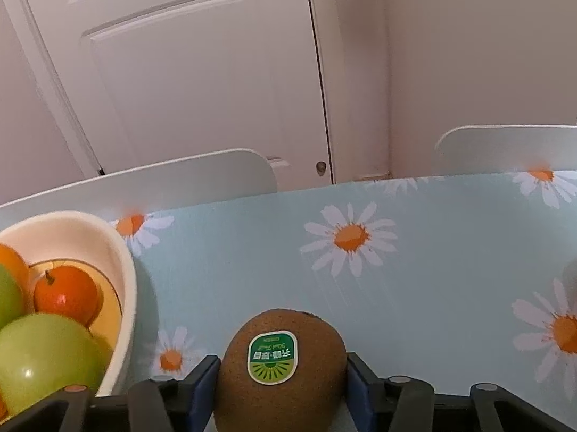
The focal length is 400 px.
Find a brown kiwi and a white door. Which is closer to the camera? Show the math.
Brown kiwi: at (280, 387), depth ≈ 12.6 cm
White door: at (180, 39), depth ≈ 91.1 cm
Depths: 12.6 < 91.1
Closer to the camera: brown kiwi
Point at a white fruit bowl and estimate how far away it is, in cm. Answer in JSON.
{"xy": [122, 257], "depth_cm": 18.9}
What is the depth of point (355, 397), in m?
0.121
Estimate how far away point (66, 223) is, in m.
0.224
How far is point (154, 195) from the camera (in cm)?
24.9
